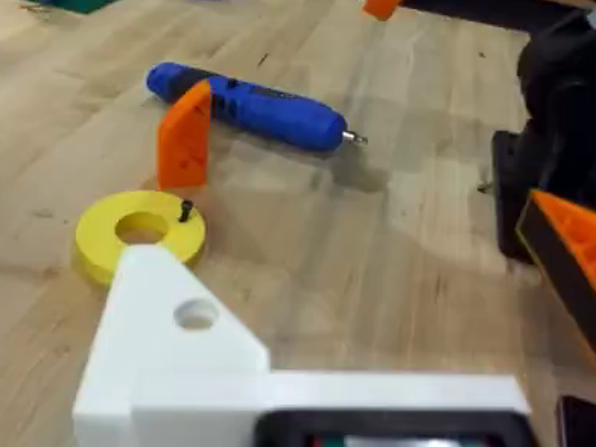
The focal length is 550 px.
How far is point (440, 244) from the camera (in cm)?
43.6
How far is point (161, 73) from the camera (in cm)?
55.5
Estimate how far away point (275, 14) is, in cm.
82.4
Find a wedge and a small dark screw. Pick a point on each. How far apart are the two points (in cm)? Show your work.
Wedge: at (186, 129), depth: about 42.7 cm
Small dark screw: at (186, 210), depth: about 39.6 cm
Offset across the image: about 6.1 cm
Depth offset = 42.7 - 39.6 = 3.1 cm
Straight-line distance = sqrt(offset across the image^2 + depth offset^2) = sqrt(6.1^2 + 3.1^2) = 6.8 cm
